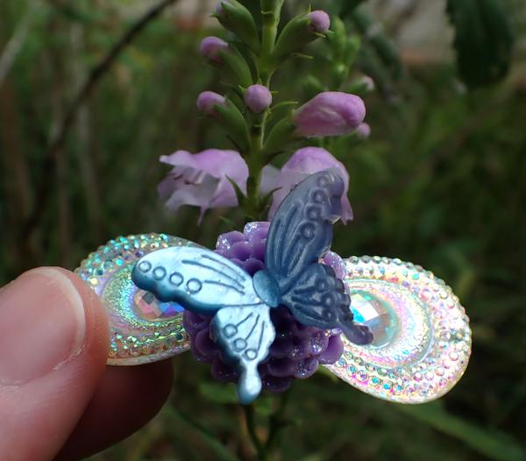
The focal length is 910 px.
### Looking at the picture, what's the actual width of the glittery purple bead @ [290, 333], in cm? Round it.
Approximately 2 centimeters.

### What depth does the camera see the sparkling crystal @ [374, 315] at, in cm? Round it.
Approximately 12 centimeters.

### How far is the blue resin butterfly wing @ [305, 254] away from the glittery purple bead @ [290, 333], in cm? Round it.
Approximately 1 centimeter.

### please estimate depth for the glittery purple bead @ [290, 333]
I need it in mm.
Approximately 111 millimeters.

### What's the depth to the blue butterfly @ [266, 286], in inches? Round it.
Approximately 4 inches.

